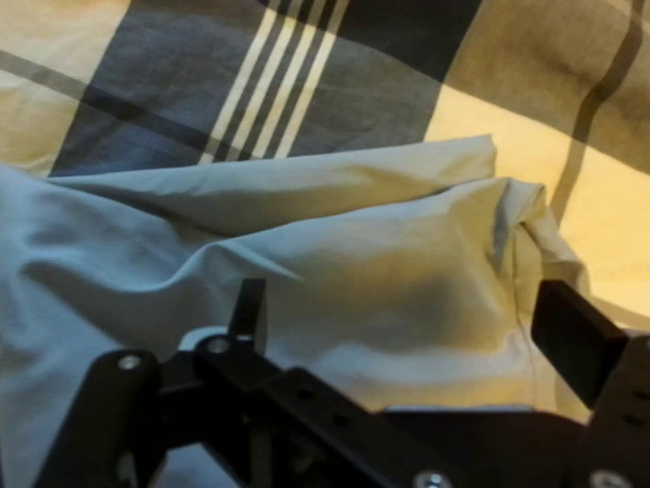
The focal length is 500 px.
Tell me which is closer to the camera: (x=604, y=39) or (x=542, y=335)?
(x=542, y=335)

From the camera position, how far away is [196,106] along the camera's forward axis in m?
0.238

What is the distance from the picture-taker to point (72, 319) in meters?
0.188

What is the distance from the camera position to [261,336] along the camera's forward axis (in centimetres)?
14.0

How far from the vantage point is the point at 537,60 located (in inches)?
10.39

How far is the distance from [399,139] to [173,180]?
11.4 centimetres

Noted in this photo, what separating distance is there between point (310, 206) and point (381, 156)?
4.1 centimetres

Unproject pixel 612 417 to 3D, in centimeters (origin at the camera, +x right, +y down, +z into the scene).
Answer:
(4.9, 3.0, 8.7)

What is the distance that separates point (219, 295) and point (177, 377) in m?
0.097

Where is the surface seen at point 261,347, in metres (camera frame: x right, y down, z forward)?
(-0.018, 0.029, 0.140)

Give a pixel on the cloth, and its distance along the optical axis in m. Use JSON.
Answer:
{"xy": [90, 326], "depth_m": 0.190}

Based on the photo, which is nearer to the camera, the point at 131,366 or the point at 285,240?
the point at 131,366

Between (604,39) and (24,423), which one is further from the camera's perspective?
(604,39)

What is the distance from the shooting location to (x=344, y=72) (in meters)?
0.252

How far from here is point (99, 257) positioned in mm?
200

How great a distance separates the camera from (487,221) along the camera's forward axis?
0.742 ft

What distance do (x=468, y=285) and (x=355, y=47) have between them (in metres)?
0.131

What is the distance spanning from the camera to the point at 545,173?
264mm
